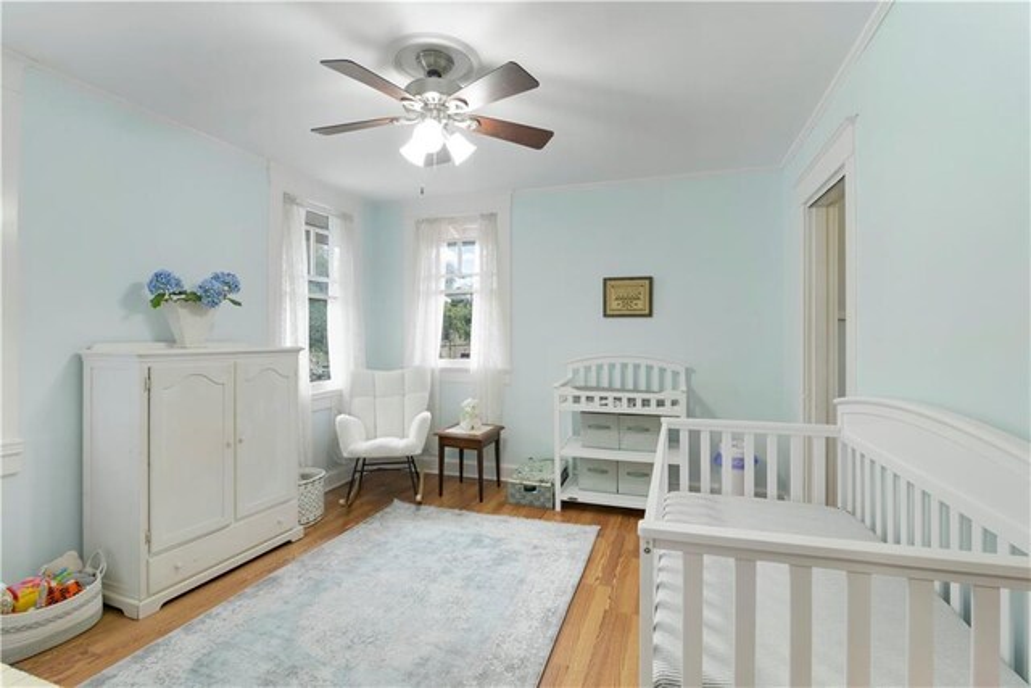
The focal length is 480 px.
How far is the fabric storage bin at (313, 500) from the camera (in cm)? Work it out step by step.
Endpoints: (312, 467), (309, 526)
Real size ~ 38.6 cm
Size in the image = sqrt((312 - 309)**2 + (526 - 467)**2) = 59 px
Distance from the camera = focal length * real size / size in the image = 480 * 38.6 / 59 = 314.0 cm
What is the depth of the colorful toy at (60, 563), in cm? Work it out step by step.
Endpoints: (39, 569), (83, 565)
Real size ~ 19.7 cm
Size in the image = sqrt((83 - 39)**2 + (569 - 565)**2) = 44 px
Distance from the camera = focal length * real size / size in the image = 480 * 19.7 / 44 = 214.9 cm
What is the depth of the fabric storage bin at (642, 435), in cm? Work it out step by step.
Endpoints: (618, 431), (659, 431)
Real size ~ 27.5 cm
Size in the image = 659 - 618 = 41 px
Distance from the camera = focal length * real size / size in the image = 480 * 27.5 / 41 = 322.0 cm
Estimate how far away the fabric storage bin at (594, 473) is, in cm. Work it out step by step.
Endpoints: (575, 475), (617, 475)
Real size ~ 29.5 cm
Size in the image = 617 - 575 = 42 px
Distance from the camera = focal length * real size / size in the image = 480 * 29.5 / 42 = 337.1 cm
